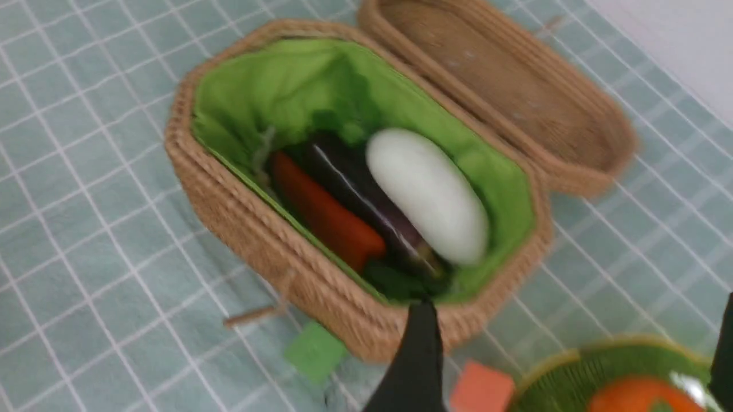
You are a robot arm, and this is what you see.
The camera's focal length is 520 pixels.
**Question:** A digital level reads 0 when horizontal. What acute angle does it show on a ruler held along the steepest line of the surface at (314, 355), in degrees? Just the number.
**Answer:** 15

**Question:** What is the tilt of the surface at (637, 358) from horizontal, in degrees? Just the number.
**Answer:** 15

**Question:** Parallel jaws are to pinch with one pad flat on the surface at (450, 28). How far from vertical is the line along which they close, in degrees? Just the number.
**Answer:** 7

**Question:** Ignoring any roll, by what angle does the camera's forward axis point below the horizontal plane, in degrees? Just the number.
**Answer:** 64

